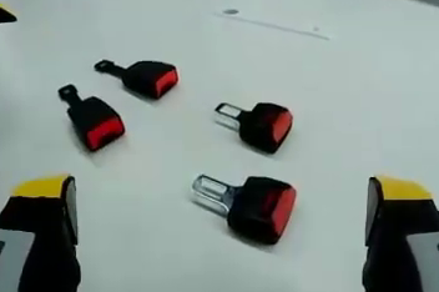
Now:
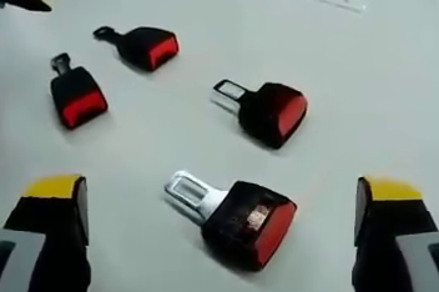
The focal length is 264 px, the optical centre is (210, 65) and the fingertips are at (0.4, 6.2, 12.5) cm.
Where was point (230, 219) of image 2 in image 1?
[248, 205]
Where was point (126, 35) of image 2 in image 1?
[129, 68]
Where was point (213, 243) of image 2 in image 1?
[236, 229]
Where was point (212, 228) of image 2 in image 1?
[235, 216]
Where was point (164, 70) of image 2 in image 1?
[167, 97]
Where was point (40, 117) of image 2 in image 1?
[59, 143]
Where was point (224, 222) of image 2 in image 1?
[244, 209]
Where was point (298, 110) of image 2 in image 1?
[286, 123]
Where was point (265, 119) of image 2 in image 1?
[261, 131]
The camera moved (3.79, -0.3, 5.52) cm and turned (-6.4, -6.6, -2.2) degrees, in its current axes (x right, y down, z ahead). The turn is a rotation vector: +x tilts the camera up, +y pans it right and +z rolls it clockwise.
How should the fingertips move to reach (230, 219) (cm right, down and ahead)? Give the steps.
Same point in image 1: (248, 205)
Lens distortion: large, but it mostly cancels out here
With the camera's turn undone = (248, 205) rotated by (6.4, 6.6, 2.2) degrees = (272, 174)
Parallax in y = 174 - 219 = -45 px
Pixels from centre = 174 - 65 = 109 px
Depth = (focal length * move down - pixels from centre * move ahead) / parallax = (264 * (-0.3) - 109 * 5.52) / (-45) = (-79.2 - 601.68) / (-45) = -680.88 / (-45) = 15.1 cm
Right of the camera ≈ 1.3 cm
Down from the camera ≈ 10.0 cm
Offset = (right, down, depth) - fingertips = (1.3, 10.0, 15.1) - (0.4, 6.2, 12.5) = (0.9, 3.8, 2.6) cm
Would closing now pinch that exact spot? no
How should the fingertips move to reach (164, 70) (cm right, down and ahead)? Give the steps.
Same point in image 1: (167, 97)
Lens distortion: small
With the camera's turn undone = (167, 97) rotated by (6.4, 6.6, 2.2) degrees = (197, 66)
Parallax in x = 197 - 164 = 33 px
Pixels from centre = 197 - 210 = -13 px
Depth = (focal length * move right - pixels from centre * move ahead) / parallax = (264 * 3.79 - (-13) * 5.52) / 33 = (1000.56 - (-71.76)) / 33 = 1072.32 / 33 = 32.5 cm
Right of the camera ≈ -5.8 cm
Down from the camera ≈ 0.6 cm
Offset = (right, down, depth) - fingertips = (-5.8, 0.6, 32.5) - (0.4, 6.2, 12.5) = (-6.2, -5.6, 20.0) cm
Would closing now pinch that exact spot? no
